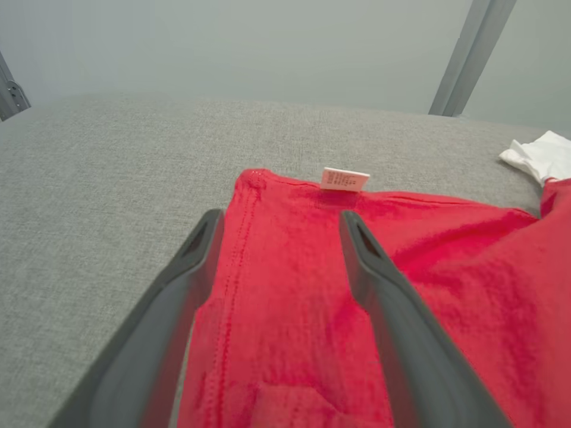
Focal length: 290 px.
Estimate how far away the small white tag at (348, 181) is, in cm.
18.7
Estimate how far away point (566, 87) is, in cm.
55.0
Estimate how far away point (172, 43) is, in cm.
57.2
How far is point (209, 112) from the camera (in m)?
0.300
